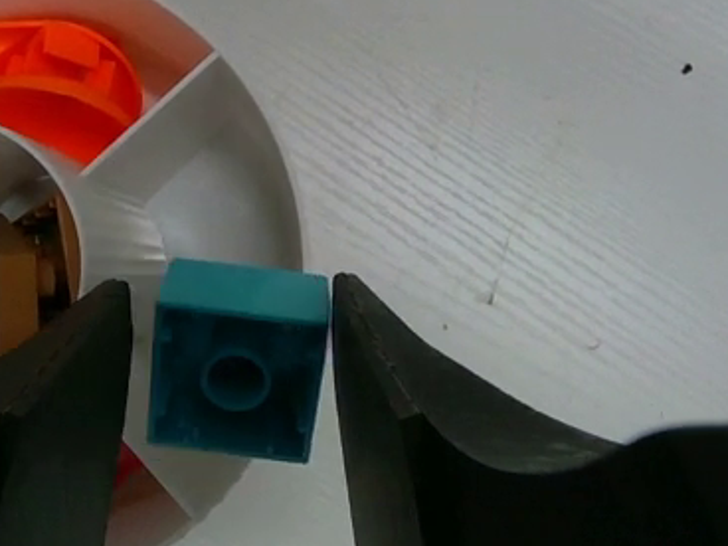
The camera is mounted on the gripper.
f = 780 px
Q1. Can you estimate how wide the glossy teal brick at (240,329) actually is? Answer in meters.
A1. Looks like 0.030 meters.

Q2. How far away from the viewer does the glossy teal brick at (240,329) sit? Answer in meters.
A2. That's 0.138 meters.

